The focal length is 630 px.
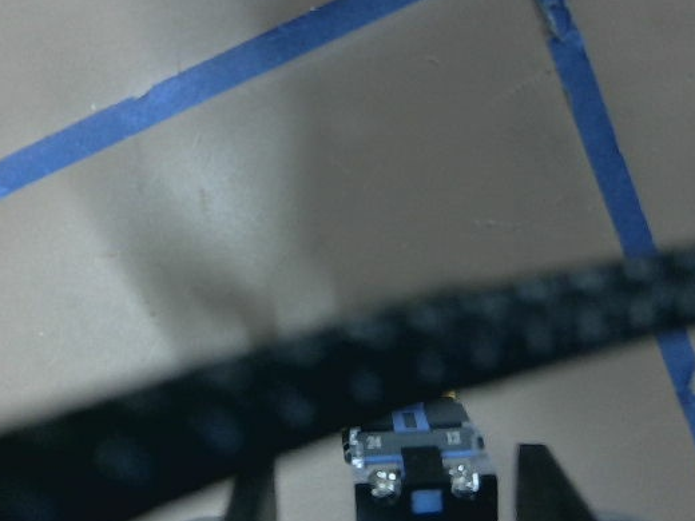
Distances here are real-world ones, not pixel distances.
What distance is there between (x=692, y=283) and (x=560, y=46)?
3.52 inches

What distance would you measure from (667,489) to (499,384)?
0.076m

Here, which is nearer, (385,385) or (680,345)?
(385,385)

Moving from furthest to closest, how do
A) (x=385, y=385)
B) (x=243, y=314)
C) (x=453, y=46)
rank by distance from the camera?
(x=243, y=314)
(x=453, y=46)
(x=385, y=385)

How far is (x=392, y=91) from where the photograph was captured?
0.607ft

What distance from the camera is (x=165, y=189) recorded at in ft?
0.629

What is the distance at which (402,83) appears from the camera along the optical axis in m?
0.185

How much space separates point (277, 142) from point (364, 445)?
97 millimetres

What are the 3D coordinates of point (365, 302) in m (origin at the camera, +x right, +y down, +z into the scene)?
(0.006, 0.014, 0.203)

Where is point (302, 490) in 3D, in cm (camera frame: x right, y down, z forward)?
(-1.6, 8.1, 22.1)

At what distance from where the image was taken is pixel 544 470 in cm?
12.3

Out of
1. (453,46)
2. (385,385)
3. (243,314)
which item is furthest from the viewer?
(243,314)

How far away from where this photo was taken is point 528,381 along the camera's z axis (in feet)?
0.694

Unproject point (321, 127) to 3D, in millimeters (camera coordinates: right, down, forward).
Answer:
(-8, -40, 188)

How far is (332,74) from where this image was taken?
0.183 m

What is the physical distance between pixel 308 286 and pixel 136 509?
8.8 cm

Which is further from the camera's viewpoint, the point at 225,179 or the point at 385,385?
the point at 225,179

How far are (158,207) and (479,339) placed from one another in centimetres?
11.1

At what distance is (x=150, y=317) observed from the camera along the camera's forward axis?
20.3 centimetres

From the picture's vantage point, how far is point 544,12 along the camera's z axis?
0.180 metres

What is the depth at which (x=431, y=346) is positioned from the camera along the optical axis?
186 mm

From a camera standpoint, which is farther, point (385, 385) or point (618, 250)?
point (618, 250)
